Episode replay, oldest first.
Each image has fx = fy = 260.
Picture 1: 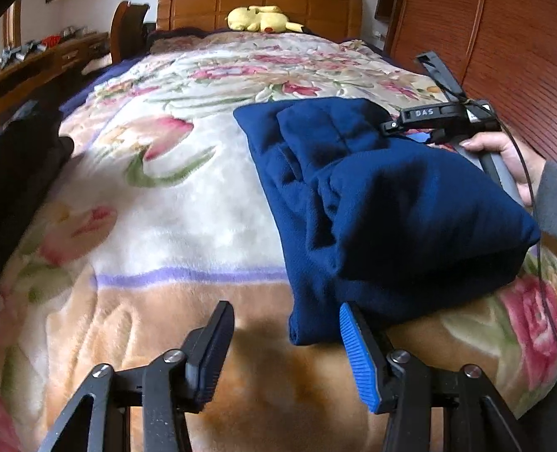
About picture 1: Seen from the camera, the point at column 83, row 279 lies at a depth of thirteen centimetres.
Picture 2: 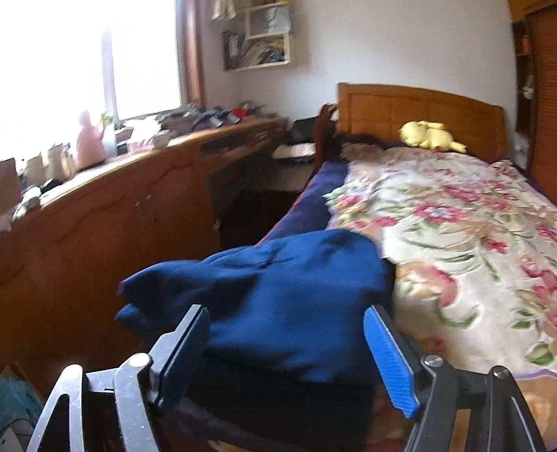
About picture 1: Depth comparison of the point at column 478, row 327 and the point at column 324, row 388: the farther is the point at column 478, row 327.
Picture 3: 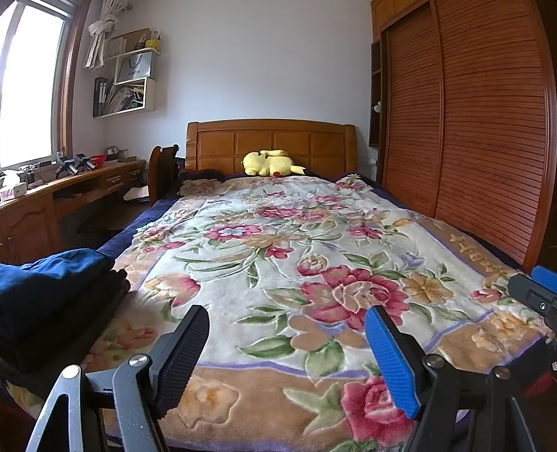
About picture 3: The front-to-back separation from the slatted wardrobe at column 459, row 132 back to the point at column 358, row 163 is one hundred fifteen centimetres.
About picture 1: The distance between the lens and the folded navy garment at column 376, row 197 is eleven centimetres.
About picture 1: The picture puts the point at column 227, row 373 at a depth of ten centimetres.
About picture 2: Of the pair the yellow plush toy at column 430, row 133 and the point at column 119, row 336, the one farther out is the yellow plush toy at column 430, row 133.
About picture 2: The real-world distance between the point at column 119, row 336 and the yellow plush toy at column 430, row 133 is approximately one hundred ninety-six centimetres.
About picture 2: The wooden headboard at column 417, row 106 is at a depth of one hundred fifty-four centimetres.
